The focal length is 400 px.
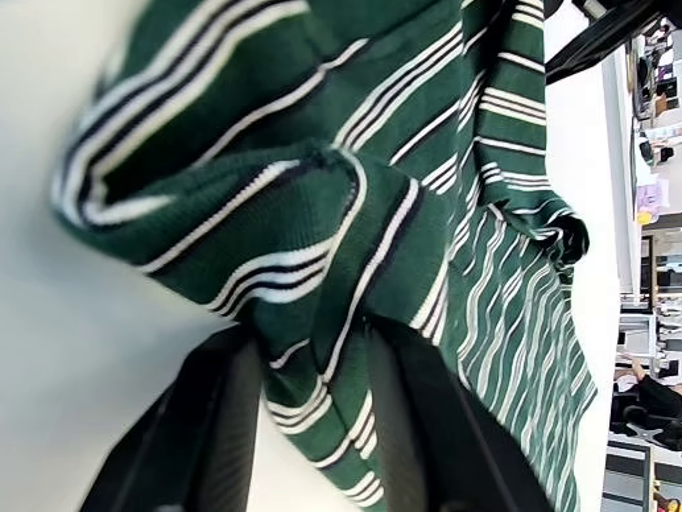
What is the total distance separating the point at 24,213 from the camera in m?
0.07

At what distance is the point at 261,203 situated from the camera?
77 millimetres

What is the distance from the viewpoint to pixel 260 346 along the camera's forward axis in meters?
0.09

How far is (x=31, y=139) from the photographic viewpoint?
73 millimetres

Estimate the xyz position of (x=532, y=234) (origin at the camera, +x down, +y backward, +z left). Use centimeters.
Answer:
(-1.4, -26.5, -12.4)

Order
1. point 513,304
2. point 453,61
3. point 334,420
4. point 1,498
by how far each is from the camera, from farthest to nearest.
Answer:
point 513,304 → point 453,61 → point 334,420 → point 1,498

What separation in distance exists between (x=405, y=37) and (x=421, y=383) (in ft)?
0.38

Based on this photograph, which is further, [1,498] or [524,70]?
[524,70]

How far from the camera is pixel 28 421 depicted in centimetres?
7.3

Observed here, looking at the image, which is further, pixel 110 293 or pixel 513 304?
pixel 513 304

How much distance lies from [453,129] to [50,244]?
0.467ft

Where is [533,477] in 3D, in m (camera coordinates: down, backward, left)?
(0.032, -0.057, -0.028)

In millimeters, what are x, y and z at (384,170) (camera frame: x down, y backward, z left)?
(-22, -105, -11)

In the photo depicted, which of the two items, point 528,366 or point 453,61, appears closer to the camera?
point 453,61

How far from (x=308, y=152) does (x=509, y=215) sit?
0.19 metres

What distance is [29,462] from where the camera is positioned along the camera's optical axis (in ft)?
0.24

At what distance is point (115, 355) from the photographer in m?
0.08

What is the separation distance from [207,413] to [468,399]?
0.140ft

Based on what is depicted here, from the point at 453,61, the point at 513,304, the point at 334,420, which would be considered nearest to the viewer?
the point at 334,420

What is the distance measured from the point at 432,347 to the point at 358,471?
71 millimetres

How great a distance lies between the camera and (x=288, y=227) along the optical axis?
80 mm

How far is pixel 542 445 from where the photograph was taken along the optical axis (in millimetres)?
301
